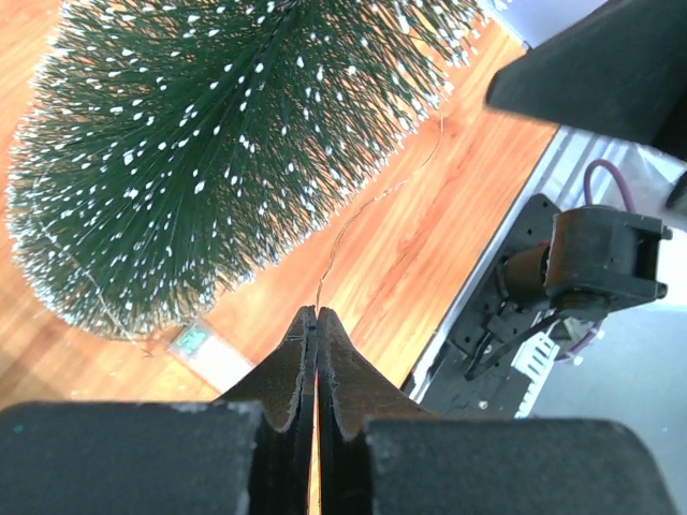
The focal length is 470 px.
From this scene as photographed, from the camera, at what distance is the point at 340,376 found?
90 mm

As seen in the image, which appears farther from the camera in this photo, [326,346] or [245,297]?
[245,297]

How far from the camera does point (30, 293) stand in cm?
33.9

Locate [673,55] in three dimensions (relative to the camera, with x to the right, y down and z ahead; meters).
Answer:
(0.115, -0.070, 0.166)

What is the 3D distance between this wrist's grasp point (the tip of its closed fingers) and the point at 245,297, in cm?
26.1

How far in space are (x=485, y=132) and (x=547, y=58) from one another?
14.89 inches

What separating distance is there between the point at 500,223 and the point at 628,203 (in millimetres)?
190

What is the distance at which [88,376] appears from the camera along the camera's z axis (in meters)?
0.345

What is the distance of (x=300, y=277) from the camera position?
0.417 metres

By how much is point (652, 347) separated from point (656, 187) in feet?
0.658

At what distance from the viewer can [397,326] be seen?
44.3 centimetres

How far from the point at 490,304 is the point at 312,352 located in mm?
401

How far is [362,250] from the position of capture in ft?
1.452

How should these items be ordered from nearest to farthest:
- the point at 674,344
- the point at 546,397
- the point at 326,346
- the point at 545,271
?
the point at 326,346, the point at 545,271, the point at 546,397, the point at 674,344

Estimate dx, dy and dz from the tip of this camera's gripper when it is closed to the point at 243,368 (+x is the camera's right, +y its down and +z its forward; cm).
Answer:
(-7.4, 7.3, 22.9)

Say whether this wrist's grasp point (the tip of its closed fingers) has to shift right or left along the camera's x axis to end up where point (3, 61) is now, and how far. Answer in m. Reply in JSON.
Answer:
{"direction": "left", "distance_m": 0.265}

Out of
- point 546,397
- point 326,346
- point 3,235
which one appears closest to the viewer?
point 326,346

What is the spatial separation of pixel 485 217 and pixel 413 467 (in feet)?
1.614

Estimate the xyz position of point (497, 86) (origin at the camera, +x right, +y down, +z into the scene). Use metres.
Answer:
(0.051, -0.057, 0.157)

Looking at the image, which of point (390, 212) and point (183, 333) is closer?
point (183, 333)

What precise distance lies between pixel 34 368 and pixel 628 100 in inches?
15.62

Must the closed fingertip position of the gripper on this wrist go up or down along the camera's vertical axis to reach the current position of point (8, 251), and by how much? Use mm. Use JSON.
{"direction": "up", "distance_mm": 23}

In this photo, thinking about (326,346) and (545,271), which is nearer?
(326,346)

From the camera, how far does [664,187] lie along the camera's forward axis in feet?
1.975

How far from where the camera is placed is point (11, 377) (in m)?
0.327

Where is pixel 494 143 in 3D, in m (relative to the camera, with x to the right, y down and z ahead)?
(0.165, -0.126, 0.519)

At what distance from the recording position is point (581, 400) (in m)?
0.501
